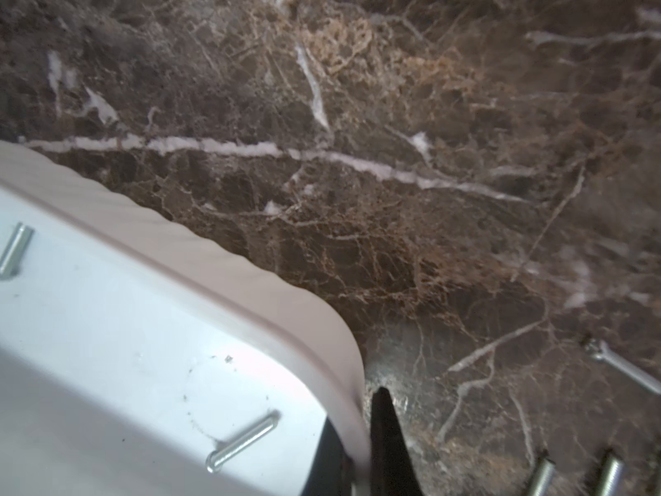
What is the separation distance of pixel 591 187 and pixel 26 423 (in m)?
0.301

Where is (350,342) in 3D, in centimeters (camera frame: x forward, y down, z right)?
(13.0, 4.1, 1.0)

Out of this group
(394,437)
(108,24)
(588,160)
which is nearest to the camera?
(394,437)

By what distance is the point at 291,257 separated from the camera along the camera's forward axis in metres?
0.134

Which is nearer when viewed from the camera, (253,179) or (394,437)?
(394,437)

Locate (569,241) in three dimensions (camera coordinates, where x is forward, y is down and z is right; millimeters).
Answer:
(107, -3, 99)

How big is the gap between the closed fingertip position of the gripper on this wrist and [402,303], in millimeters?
48

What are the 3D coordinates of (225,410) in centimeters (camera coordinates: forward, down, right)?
(14.9, 7.8, -5.4)

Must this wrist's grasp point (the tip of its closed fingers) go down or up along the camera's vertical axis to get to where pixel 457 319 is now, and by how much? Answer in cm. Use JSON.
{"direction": "up", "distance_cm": 2.1}

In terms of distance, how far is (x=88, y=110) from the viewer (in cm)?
14.6

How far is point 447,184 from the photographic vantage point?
0.115m

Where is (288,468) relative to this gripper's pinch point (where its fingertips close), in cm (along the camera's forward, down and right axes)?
(5.0, 5.5, -3.0)

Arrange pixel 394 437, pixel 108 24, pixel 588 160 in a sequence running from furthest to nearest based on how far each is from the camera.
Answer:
pixel 108 24, pixel 588 160, pixel 394 437

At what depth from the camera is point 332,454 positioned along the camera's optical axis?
0.067 m

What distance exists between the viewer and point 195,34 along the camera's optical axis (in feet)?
0.426

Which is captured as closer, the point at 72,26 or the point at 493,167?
the point at 493,167

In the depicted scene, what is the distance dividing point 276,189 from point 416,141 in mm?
65

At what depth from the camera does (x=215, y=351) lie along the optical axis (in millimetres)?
146

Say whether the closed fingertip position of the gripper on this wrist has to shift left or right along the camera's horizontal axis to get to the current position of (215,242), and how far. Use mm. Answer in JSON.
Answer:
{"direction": "left", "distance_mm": 64}

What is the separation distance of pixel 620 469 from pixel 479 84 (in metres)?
0.166

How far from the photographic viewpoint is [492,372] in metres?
0.120

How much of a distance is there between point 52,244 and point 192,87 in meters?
0.110

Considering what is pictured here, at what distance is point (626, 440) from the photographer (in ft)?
0.367

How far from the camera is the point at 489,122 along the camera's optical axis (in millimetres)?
108

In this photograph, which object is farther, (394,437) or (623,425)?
(623,425)

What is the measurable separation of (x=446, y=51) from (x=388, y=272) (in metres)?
0.088

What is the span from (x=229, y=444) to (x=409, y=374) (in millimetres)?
102
